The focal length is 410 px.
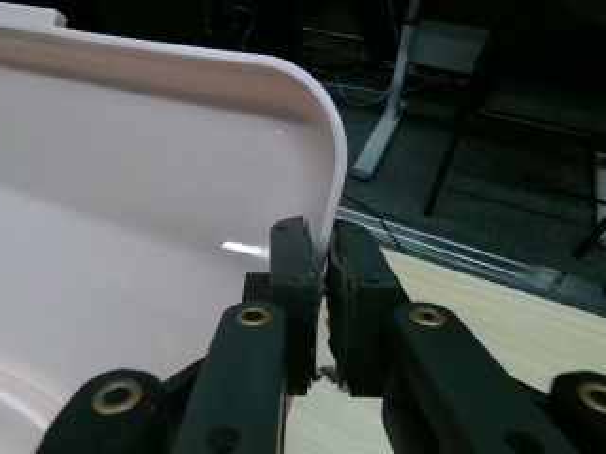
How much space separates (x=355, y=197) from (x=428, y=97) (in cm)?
71.5

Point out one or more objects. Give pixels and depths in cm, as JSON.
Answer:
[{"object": "raised lid", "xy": [116, 218], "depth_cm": 17.3}]

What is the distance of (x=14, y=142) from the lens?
0.184 m

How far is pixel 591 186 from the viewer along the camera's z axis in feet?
4.631

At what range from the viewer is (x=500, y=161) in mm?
1488

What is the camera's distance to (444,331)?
0.068 metres

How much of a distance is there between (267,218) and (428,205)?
118.9 cm

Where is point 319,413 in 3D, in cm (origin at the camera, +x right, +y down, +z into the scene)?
(1.0, 12.5, 27.5)

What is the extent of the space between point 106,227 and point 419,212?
1.222m

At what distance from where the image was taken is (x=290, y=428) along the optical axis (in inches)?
10.55

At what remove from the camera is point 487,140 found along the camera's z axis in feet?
5.152

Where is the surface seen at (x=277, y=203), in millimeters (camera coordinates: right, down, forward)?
(-10, -9, 153)

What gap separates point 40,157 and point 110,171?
0.126ft

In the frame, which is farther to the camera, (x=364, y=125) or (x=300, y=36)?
(x=364, y=125)

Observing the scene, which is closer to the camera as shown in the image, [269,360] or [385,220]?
[269,360]

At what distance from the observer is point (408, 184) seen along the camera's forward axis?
140.0 cm

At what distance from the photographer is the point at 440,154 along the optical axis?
1514 mm
